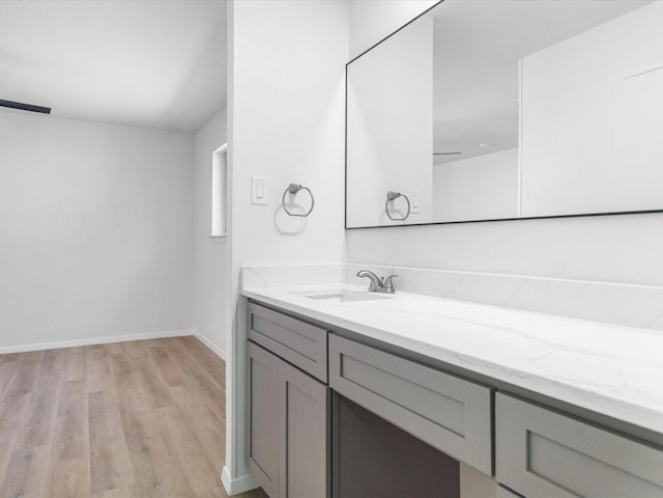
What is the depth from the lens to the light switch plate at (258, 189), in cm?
190.5
